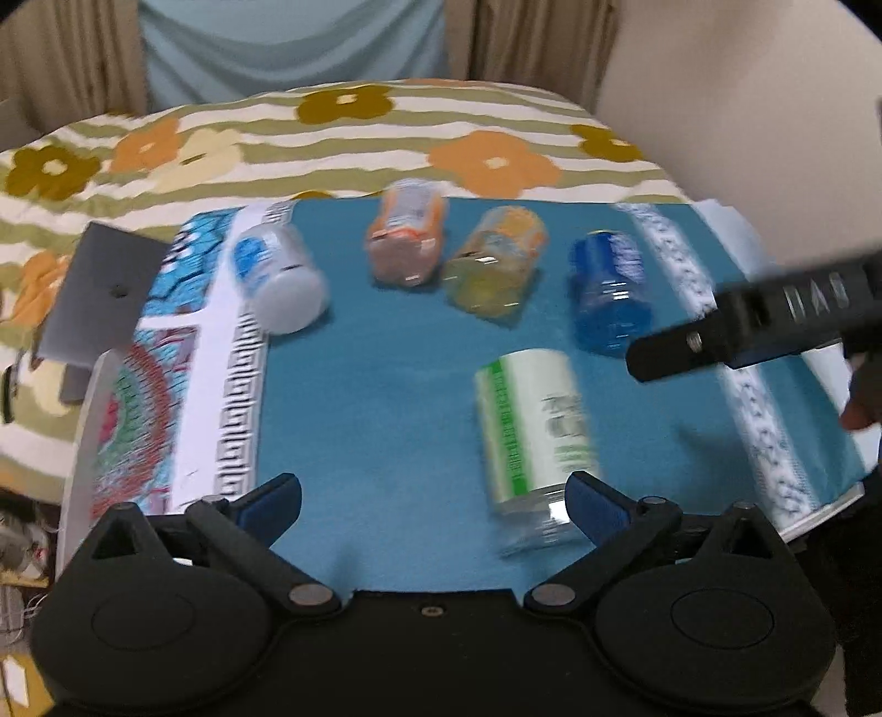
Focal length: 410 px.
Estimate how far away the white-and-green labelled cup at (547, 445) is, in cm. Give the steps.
Actual size: about 5.9 cm
Edge pixels: (485, 459), (590, 436)
Apparent size = sqrt((590 - 485)^2 + (459 - 436)^2) = 107 px
Distance from the camera = focal length * actual size / apparent size = 410 * 5.9 / 107 = 22.6 cm
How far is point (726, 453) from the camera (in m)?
0.27
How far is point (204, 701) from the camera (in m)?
0.03
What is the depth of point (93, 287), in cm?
44.3
